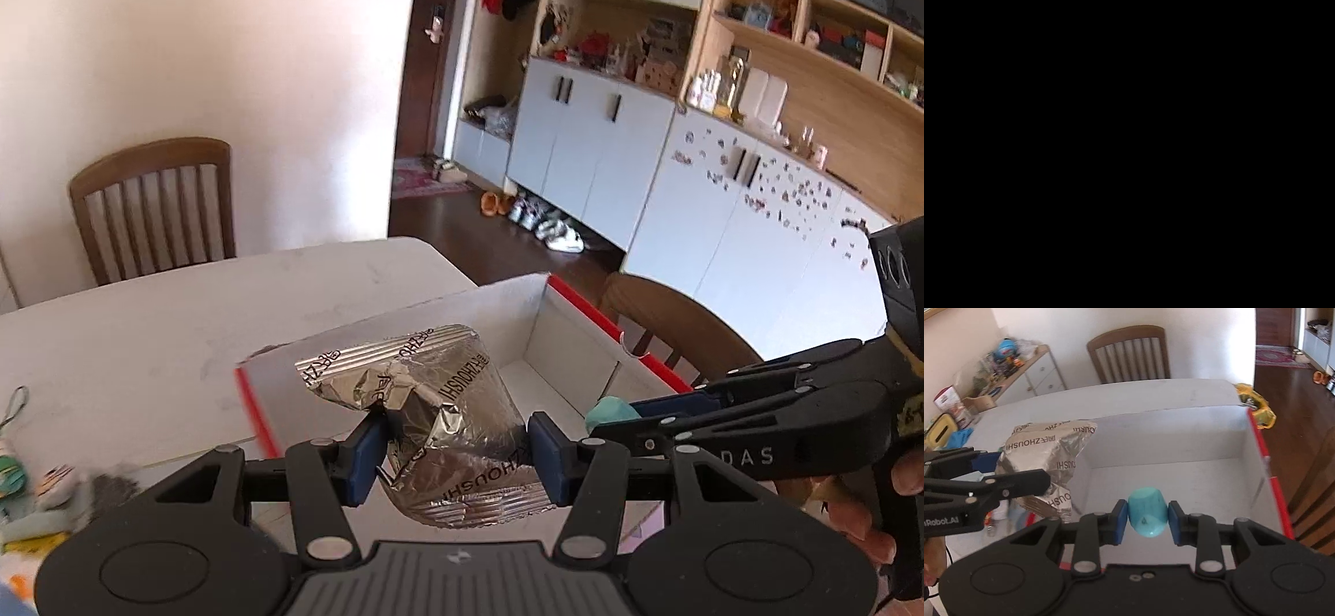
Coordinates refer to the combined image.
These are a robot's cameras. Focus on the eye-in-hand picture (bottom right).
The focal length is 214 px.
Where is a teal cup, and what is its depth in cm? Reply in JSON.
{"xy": [1147, 516], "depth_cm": 13.5}
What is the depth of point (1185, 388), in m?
0.527
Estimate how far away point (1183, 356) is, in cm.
117.5
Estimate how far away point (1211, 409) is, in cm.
28.5
